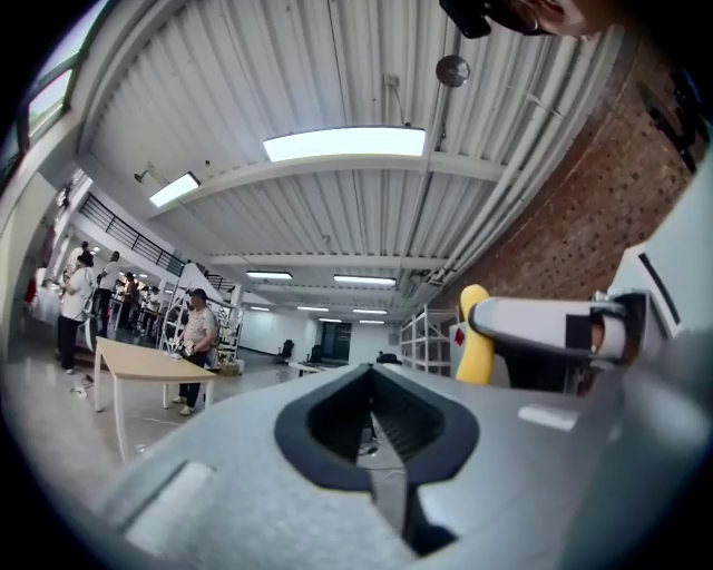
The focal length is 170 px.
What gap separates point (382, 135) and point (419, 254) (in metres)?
2.111

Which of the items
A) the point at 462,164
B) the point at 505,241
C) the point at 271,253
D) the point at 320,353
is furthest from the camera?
the point at 320,353

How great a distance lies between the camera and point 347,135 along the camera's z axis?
2.691 feet

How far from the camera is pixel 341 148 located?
905mm

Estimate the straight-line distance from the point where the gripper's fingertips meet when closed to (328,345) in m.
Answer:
5.231

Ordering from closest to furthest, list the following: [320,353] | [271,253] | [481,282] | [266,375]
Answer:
1. [481,282]
2. [271,253]
3. [266,375]
4. [320,353]

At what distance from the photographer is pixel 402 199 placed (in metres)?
1.682

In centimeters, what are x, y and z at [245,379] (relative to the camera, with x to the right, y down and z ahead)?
(-253.9, 214.2, 300.3)

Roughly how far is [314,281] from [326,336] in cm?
191.9

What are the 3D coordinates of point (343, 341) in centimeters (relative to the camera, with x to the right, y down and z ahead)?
(-48.8, 177.6, 493.0)

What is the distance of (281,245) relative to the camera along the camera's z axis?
271.8cm

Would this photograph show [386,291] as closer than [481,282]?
No

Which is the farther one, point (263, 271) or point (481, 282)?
point (263, 271)

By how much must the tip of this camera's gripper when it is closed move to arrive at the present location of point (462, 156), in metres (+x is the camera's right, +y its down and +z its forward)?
(0.859, -1.123, 0.963)

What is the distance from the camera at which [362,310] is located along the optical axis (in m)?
4.839

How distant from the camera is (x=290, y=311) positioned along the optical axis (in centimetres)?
509.9

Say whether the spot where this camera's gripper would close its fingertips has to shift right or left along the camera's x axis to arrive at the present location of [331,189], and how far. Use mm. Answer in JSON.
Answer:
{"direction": "left", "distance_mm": 307}

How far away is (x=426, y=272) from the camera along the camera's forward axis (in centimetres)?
319.3

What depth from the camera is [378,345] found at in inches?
190.97

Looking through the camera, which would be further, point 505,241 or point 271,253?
point 271,253

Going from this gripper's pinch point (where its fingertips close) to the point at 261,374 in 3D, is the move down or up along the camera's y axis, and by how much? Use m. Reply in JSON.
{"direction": "down", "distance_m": 2.300}

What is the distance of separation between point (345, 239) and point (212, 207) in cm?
204.2

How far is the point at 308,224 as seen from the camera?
217.7 centimetres

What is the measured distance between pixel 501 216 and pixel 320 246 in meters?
2.475

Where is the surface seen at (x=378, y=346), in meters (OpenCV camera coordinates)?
(0.558, 1.923, 4.840)

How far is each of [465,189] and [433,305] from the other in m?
2.900

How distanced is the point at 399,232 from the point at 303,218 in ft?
4.274
